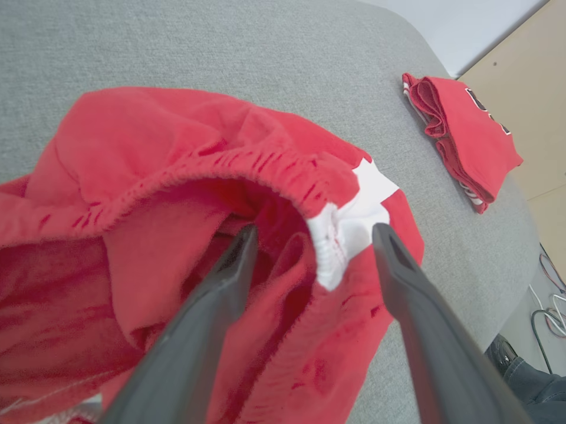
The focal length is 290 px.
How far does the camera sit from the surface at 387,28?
Approx. 17.2 in

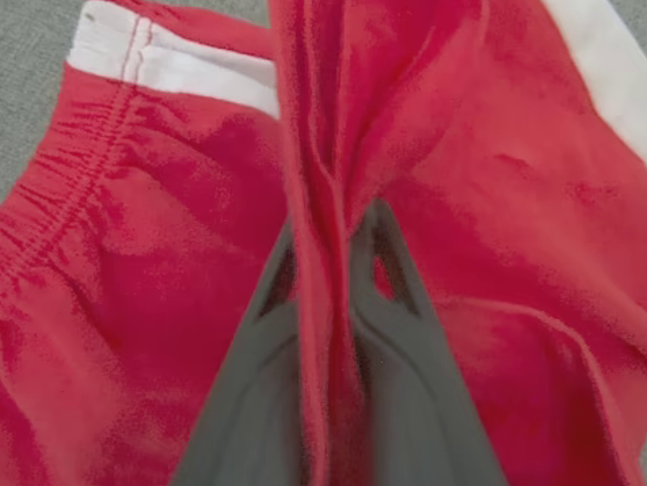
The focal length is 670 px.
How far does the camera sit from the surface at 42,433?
Approx. 5.9 in

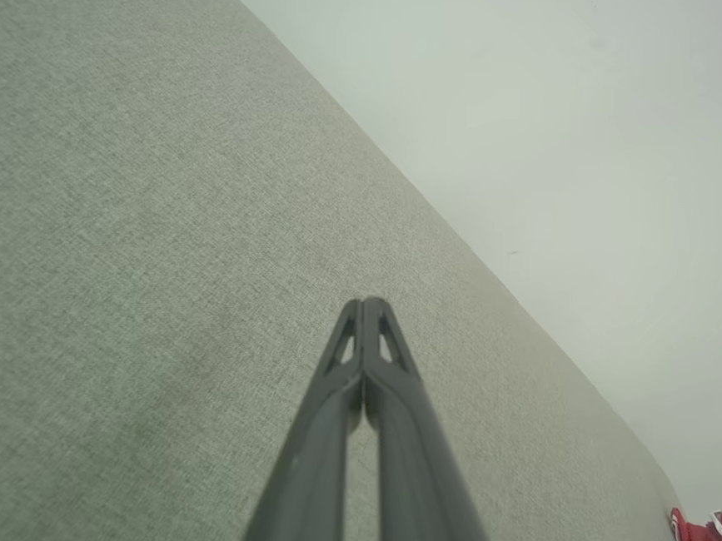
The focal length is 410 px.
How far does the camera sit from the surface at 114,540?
Approx. 4.6 in

